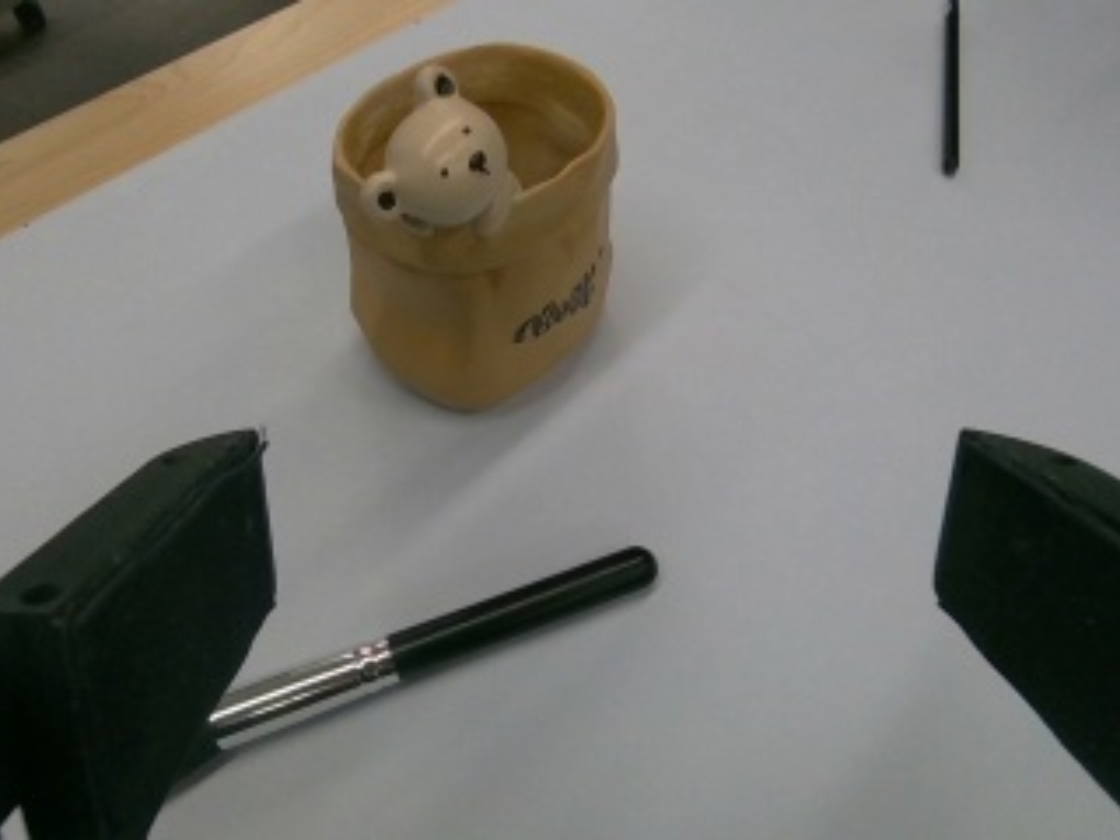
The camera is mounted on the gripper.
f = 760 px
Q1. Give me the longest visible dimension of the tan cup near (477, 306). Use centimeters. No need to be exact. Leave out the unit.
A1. 10

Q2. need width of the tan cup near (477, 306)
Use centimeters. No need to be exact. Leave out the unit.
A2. 7

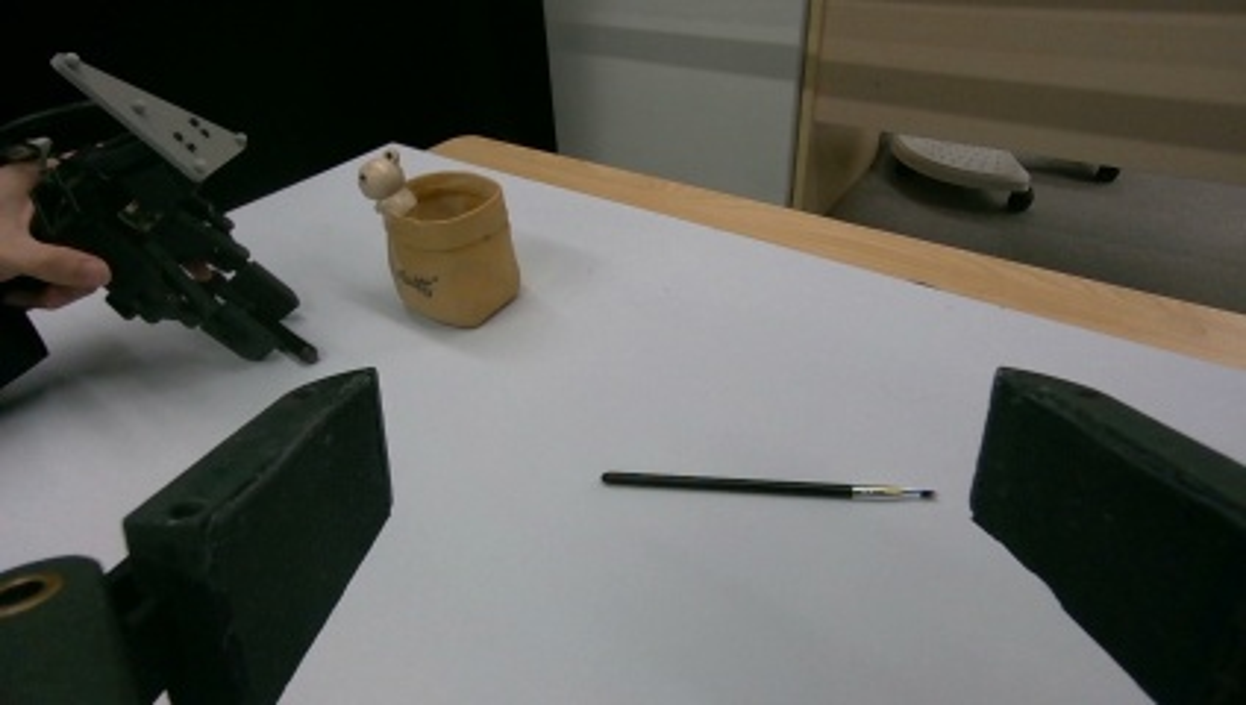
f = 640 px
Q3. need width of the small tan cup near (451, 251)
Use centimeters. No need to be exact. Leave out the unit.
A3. 8

